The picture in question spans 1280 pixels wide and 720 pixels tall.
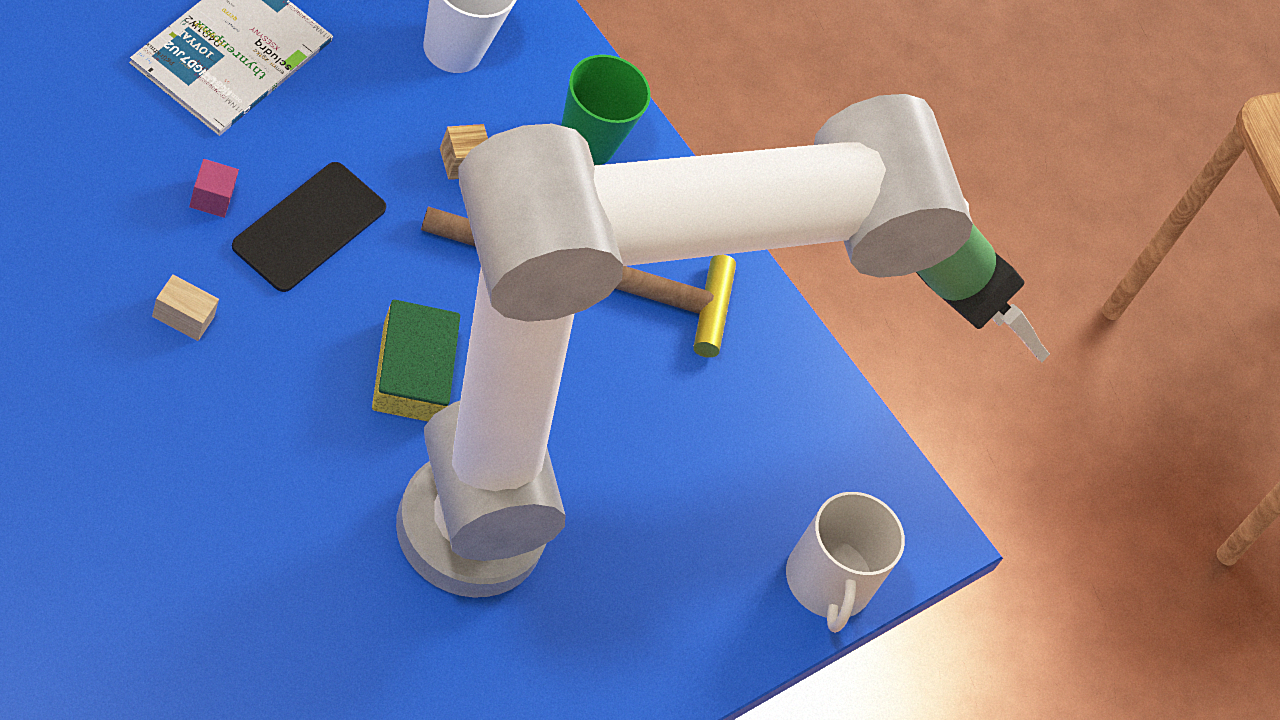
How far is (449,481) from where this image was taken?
271.3cm

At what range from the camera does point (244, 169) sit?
9.802ft

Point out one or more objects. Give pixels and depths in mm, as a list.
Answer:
- mug (844, 556): 2932 mm
- phone (309, 226): 2963 mm

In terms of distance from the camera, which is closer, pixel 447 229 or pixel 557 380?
pixel 557 380

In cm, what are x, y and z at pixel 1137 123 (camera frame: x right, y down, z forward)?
(70.5, -33.5, 426.6)

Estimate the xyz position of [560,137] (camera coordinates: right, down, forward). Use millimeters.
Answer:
(-62, -175, 2365)

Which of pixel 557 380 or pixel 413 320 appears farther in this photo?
pixel 413 320

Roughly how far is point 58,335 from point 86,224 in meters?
0.130

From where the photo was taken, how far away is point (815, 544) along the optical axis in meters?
2.834

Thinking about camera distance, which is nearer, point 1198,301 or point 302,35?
point 302,35

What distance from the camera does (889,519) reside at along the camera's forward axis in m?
2.871

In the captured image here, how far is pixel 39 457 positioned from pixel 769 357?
2.428 feet

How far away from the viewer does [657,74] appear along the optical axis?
4.083m

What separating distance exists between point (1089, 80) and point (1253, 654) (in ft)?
2.957

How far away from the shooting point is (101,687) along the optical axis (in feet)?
8.731

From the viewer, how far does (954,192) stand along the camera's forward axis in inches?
99.43

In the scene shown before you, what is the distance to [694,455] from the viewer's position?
2.952 m

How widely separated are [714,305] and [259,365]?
0.465 m
